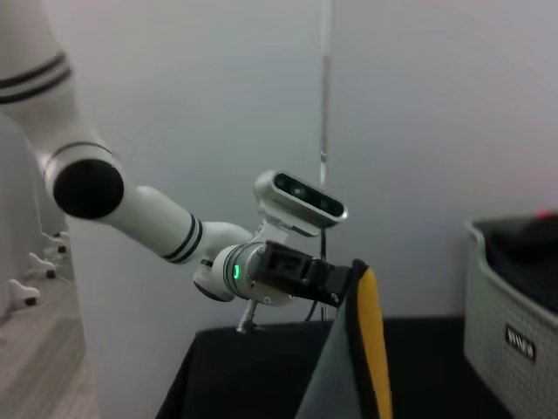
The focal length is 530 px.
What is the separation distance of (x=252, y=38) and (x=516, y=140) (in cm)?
40.6

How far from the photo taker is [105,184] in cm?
43.3

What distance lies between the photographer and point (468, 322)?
69.4 cm

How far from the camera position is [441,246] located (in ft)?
2.682

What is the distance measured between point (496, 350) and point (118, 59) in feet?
1.988

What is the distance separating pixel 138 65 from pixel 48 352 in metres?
1.738

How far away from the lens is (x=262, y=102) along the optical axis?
737mm

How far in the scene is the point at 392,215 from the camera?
0.796 metres

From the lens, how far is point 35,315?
2407mm

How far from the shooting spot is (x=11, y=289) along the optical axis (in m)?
2.481

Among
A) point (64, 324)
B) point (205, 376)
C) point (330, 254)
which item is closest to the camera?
point (205, 376)

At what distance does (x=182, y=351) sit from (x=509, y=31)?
26.50 inches

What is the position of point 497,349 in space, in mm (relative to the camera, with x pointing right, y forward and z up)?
(247, 620, -160)

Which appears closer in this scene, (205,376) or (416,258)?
(205,376)

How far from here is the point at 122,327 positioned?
830mm

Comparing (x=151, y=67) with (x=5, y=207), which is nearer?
(x=151, y=67)

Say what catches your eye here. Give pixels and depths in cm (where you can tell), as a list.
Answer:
- towel (370,350)
- storage box (514,332): 57.5 cm

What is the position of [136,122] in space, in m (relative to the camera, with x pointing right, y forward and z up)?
(-0.208, 0.743, 0.125)
